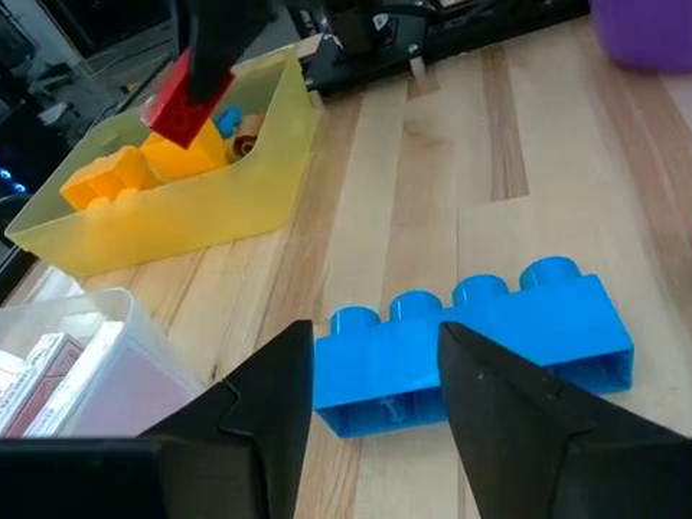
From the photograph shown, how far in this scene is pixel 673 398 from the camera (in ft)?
0.591

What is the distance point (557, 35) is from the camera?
39.8 centimetres

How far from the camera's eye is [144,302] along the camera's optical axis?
36.2 centimetres

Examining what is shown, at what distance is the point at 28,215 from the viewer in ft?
1.352

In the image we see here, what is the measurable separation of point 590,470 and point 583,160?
0.275 meters

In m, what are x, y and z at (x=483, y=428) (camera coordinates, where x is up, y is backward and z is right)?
(-0.029, -0.081, 0.024)

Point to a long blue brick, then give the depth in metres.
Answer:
(522,325), 0.191 metres

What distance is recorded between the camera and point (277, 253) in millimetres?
340

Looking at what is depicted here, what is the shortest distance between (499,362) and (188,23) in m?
0.308

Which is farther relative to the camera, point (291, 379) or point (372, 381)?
point (372, 381)

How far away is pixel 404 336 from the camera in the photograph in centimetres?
20.9

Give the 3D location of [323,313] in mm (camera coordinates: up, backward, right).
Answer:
(-33, -282, -14)

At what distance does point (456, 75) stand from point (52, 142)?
3819 millimetres

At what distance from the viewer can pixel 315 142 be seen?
0.434 metres

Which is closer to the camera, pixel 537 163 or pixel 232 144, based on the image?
pixel 537 163

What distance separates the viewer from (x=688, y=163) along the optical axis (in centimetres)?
25.4

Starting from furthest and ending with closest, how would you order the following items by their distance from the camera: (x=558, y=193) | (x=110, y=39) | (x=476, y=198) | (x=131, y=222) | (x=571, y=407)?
(x=110, y=39) → (x=131, y=222) → (x=476, y=198) → (x=558, y=193) → (x=571, y=407)

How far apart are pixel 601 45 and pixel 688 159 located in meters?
0.124
